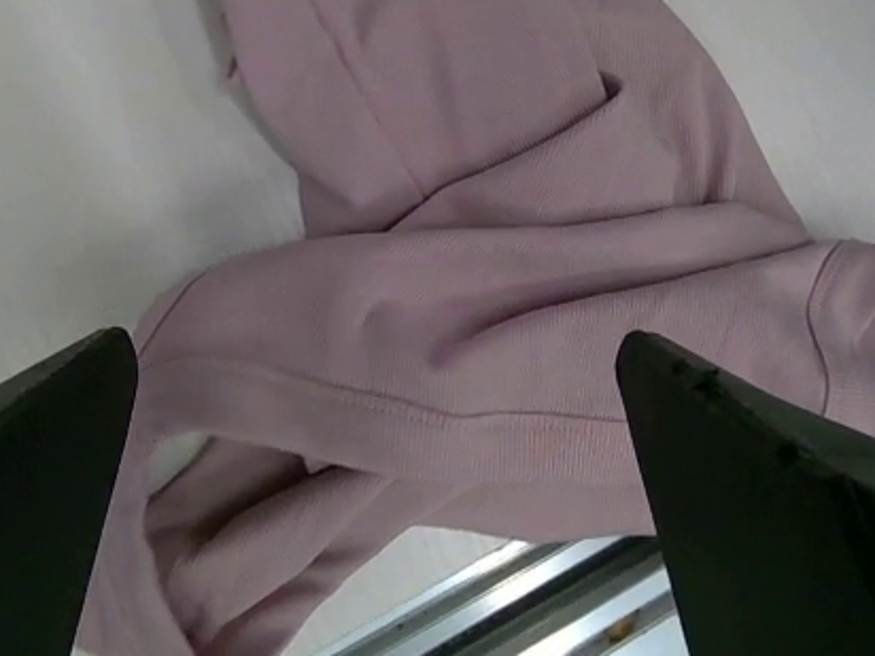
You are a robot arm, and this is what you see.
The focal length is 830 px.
> Along the gripper's pointing direction, would the pink ribbed garment at x=540, y=181 lie beyond a 3.7 in advance? Reply YES or NO.
YES
> Can you confirm the jaws are lined up with the pink ribbed garment at x=540, y=181 to within 2 in? Reply YES or NO.
NO
